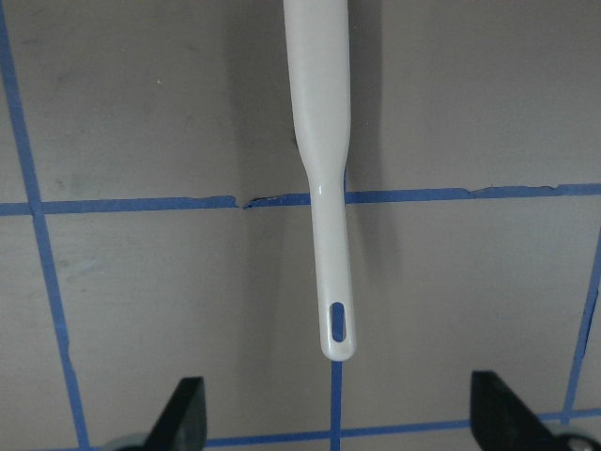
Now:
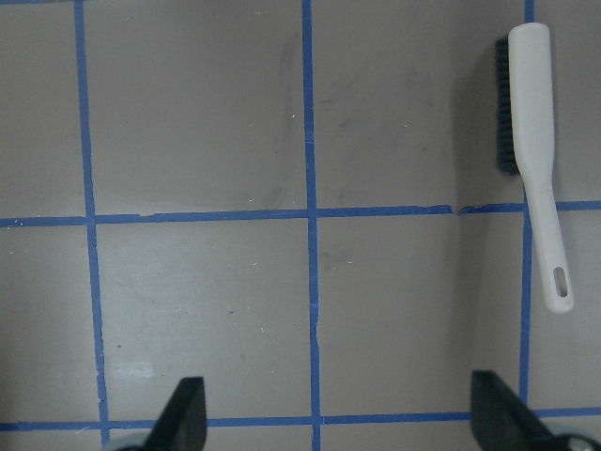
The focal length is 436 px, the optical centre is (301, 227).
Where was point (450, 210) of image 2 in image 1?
[234, 203]
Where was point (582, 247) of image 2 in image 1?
[409, 248]
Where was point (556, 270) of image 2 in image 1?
[333, 306]
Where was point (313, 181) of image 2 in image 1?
[30, 163]
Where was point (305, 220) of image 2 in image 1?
[28, 217]
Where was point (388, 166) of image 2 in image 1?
[139, 142]
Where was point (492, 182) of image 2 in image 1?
[290, 165]
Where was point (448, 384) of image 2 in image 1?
[245, 408]
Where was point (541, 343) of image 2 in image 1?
[356, 360]
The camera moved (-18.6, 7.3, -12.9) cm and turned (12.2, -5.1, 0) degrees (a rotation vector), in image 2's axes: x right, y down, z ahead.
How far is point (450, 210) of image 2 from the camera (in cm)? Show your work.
In image 1: (234, 203)
Lens distortion: small
With the camera's turn undone = (234, 203) rotated by (-12.2, 5.1, 0) degrees = (273, 296)
Disparity in x = 273 − 450 = -177 px
Pixels from centre = 273 − 301 = -28 px
Depth = (focal length × move right − pixels from centre × move ahead) ÷ disparity = (436 × (-18.6) − (-28) × (-12.9)) ÷ (-177) = (-8109.6 − 361.2) ÷ (-177) = -8470.8 ÷ (-177) = 47.9 cm
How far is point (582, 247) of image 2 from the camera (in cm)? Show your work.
In image 1: (409, 248)
Lens distortion: small
With the camera's turn undone = (409, 248) rotated by (-12.2, 5.1, 0) degrees = (456, 345)
Disparity in x = 456 − 582 = -126 px
Pixels from centre = 456 − 301 = 155 px
Depth = (focal length × move right − pixels from centre × move ahead) ÷ disparity = (436 × (-18.6) − 155 × (-12.9)) ÷ (-126) = (-8109.6 − (-1999.5)) ÷ (-126) = -6110.1 ÷ (-126) = 48.5 cm
